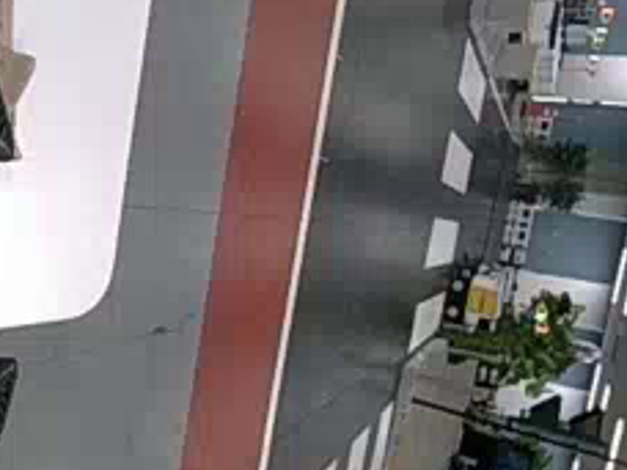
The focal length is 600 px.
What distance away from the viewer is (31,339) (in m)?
1.421

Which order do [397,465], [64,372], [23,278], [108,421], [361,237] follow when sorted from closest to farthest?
[23,278] < [64,372] < [108,421] < [361,237] < [397,465]

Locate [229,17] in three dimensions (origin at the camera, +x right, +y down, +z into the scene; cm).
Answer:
(-29.3, -74.5, 205.2)

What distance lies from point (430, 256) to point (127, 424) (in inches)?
206.69

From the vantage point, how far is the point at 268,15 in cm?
232.4

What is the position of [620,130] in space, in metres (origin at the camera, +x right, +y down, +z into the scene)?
(6.469, -2.217, 13.804)

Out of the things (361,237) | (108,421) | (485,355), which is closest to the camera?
(108,421)

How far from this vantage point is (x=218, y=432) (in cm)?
254.2

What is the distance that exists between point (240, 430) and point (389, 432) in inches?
155.59

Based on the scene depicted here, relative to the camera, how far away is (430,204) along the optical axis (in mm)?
6192

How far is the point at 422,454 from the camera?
27.715 ft

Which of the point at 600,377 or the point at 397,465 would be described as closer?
the point at 397,465

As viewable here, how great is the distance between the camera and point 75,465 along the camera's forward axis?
5.461 feet

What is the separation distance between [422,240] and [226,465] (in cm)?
387.0

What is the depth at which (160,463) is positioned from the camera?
6.969 ft

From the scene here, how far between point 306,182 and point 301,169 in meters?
0.121

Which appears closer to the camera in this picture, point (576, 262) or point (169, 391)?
point (169, 391)

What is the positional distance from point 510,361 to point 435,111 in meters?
4.211

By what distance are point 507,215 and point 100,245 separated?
1476.2 cm

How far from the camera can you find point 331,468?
4.453m

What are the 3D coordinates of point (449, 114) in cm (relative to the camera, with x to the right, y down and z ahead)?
(132.3, -119.9, 622.6)

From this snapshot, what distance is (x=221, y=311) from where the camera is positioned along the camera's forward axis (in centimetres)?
238.2

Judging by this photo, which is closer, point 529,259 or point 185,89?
point 185,89
